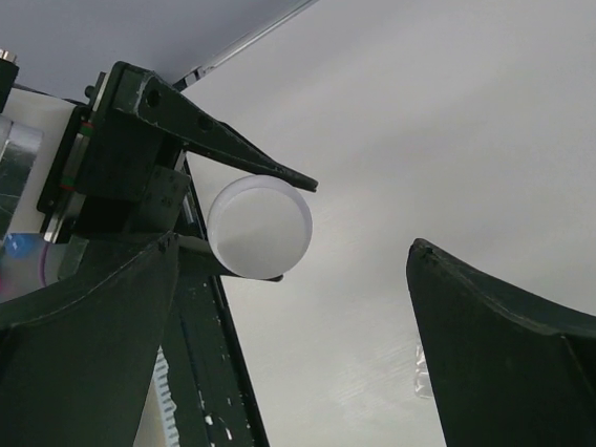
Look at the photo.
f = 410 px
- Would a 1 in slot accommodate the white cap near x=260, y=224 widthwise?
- no
